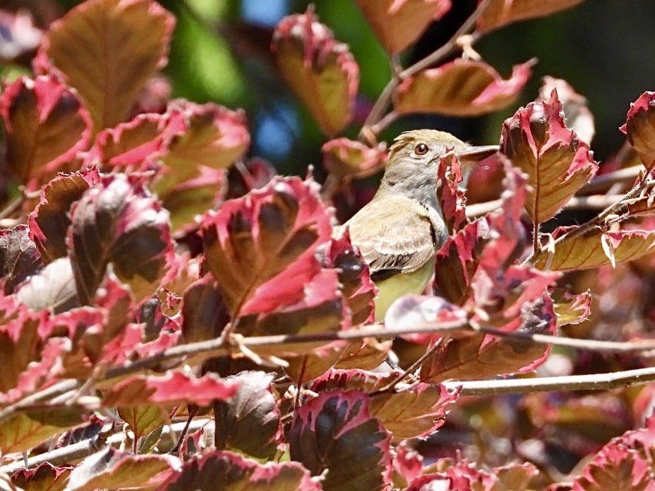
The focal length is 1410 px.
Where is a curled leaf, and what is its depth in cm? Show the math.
Position in the image: (459, 89)
Endpoints: (394, 96), (527, 80)
Size in the image = √((527 − 394)² + (96 − 80)²) = 134 px
Physical size ≈ 6.5 cm
Distance = focal length × physical size ÷ size in the image = 1410 × 6.5 ÷ 134 = 68.4 cm
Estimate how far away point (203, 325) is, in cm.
45.4
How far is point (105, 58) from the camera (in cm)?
61.9
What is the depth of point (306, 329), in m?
0.446
